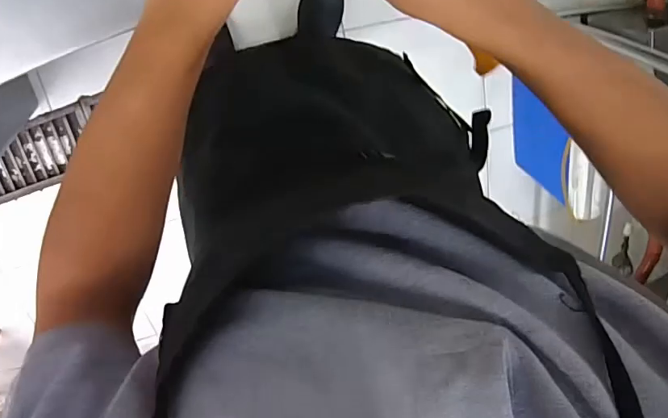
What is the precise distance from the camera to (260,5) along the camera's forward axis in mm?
1169

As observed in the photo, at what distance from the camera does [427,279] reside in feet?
0.72

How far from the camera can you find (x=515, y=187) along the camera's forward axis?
5.389 feet

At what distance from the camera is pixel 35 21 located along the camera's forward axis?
0.33m

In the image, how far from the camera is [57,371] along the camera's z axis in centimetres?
22.0

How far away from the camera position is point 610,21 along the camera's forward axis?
1361 millimetres

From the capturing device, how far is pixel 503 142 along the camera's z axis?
61.35 inches

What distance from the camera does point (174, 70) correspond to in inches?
10.63

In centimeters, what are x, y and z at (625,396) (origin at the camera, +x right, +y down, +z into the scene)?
(10.5, 6.7, 14.6)

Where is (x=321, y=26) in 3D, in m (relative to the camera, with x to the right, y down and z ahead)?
(-0.029, -0.458, 1.188)

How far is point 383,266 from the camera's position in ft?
0.77
